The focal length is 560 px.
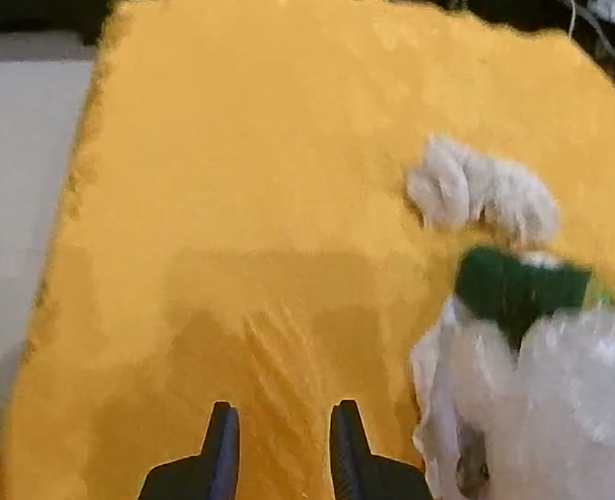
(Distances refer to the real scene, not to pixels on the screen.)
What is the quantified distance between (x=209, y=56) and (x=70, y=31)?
110.0cm

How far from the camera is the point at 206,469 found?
9.3cm

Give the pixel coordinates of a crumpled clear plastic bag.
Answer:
(613,426)

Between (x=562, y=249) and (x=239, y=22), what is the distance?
0.331 m

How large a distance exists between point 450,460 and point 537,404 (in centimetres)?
5.1

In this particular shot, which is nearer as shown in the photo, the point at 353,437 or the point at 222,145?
the point at 353,437

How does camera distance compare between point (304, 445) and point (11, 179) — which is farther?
point (11, 179)

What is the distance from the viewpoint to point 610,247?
0.334 meters

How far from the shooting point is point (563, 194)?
0.368 meters

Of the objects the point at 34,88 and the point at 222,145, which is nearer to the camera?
the point at 222,145

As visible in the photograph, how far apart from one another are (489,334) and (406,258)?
109 mm

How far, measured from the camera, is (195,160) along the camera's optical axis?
30.7cm

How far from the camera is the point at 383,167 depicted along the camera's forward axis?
338 millimetres

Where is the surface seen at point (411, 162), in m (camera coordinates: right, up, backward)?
(0.066, 0.055, -0.350)

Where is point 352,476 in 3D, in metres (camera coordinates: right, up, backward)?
(0.008, -0.040, -0.094)

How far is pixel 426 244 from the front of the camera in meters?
0.292

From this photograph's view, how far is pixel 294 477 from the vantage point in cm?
18.4

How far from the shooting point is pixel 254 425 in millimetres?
196
